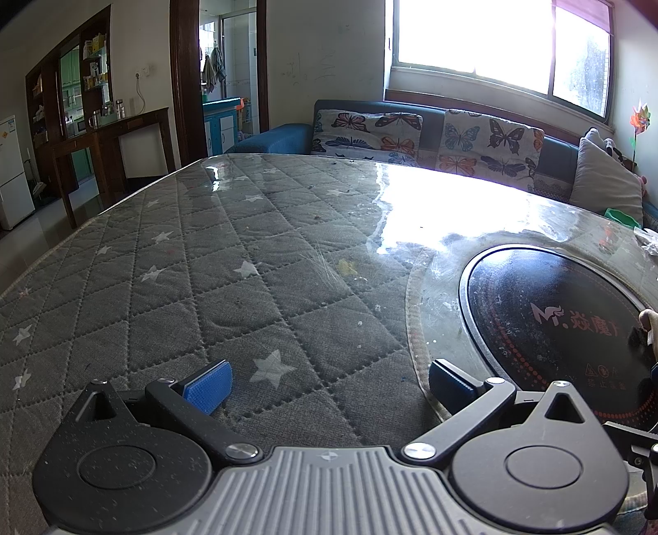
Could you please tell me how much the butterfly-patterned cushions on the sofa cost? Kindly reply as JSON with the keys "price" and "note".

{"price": null, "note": "The price can't be told from the photo."}

Quick one: depth of the grey quilted star-print cover near (x=197, y=288)?

22 centimetres

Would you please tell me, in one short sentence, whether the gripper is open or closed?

The gripper is open.

Which one is closer up, the point at (x=514, y=272) or the point at (x=527, y=361)?

the point at (x=527, y=361)

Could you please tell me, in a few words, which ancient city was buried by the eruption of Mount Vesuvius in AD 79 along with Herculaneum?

Pompeii.

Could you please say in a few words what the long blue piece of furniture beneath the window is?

A blue sofa.

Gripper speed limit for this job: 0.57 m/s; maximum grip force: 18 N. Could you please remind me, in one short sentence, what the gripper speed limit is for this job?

The gripper speed limit is 0.57 m/s.

Quick check: how far is the point at (x=205, y=335) from the grey quilted star-print cover near (x=197, y=288)?

5 centimetres

